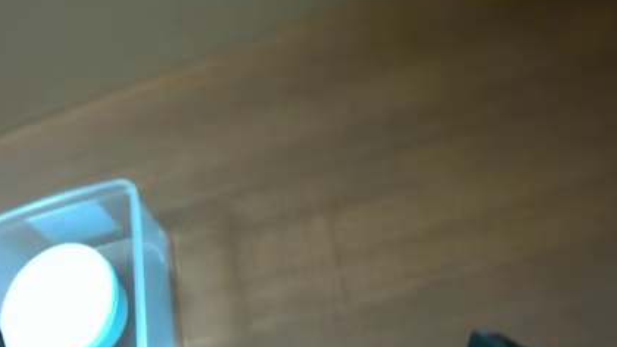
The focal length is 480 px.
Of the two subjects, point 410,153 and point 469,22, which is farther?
point 469,22

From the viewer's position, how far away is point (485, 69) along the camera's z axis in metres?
0.570

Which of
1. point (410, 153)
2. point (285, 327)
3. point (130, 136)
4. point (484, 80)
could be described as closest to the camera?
point (285, 327)

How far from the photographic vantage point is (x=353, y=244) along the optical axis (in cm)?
48.4

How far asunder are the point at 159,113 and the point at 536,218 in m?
0.455

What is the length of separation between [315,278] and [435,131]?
0.209m

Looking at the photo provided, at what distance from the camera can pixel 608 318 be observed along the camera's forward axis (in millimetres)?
417

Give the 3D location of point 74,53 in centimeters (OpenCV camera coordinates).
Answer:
(-31.1, -15.9, 59.8)

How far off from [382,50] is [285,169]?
0.202 meters

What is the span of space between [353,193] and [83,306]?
0.291m

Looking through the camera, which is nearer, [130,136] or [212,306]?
[212,306]

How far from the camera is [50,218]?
18.27 inches

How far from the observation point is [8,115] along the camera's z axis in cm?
63.9

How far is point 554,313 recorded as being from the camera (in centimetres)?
42.4

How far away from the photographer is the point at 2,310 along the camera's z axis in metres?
0.437

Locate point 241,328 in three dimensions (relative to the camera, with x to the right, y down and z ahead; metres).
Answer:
(-0.065, 0.150, 0.456)

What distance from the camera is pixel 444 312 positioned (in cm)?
43.7

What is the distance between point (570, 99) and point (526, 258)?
189 millimetres

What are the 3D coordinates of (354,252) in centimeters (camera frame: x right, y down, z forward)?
(4.4, 7.8, 47.9)

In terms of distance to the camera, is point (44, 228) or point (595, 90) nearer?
point (44, 228)

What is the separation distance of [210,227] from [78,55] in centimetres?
30.3

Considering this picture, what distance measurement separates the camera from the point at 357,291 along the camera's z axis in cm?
45.9

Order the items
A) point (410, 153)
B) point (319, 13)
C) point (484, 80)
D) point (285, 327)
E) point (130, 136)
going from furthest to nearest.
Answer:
1. point (319, 13)
2. point (130, 136)
3. point (484, 80)
4. point (410, 153)
5. point (285, 327)
